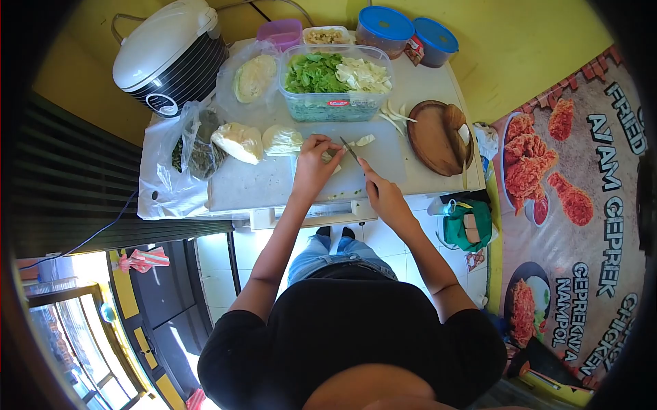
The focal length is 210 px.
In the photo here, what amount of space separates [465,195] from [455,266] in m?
0.56

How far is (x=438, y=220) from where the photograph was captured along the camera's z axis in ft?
4.57

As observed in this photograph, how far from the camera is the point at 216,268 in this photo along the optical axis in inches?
48.73

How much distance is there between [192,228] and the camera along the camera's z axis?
805 mm

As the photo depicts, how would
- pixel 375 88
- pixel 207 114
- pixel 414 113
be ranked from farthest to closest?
pixel 414 113
pixel 207 114
pixel 375 88

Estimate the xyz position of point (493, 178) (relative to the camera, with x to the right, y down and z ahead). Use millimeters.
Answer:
(1275, -188, 1306)

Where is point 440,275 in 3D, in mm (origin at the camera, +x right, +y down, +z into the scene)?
(208, 142, 348)

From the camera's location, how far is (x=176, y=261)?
3.798ft

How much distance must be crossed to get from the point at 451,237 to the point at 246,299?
4.640 ft

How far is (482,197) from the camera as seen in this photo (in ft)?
4.36

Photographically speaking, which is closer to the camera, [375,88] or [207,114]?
[375,88]

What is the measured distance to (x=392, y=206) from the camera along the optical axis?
1.167 feet

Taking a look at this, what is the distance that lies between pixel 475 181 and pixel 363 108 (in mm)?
356

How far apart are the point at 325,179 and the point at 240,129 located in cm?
19.2

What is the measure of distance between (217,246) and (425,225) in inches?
58.32

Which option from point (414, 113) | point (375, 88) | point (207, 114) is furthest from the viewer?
point (414, 113)

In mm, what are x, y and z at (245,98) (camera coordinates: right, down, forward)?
(-192, -228, 393)

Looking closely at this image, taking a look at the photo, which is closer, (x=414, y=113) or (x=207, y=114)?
(x=207, y=114)

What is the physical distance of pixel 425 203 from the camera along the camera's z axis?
1455 mm

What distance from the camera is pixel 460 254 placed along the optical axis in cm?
139.4

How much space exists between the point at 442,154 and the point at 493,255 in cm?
148.0

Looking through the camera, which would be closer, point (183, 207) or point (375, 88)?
point (375, 88)

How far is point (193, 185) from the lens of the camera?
1.157ft
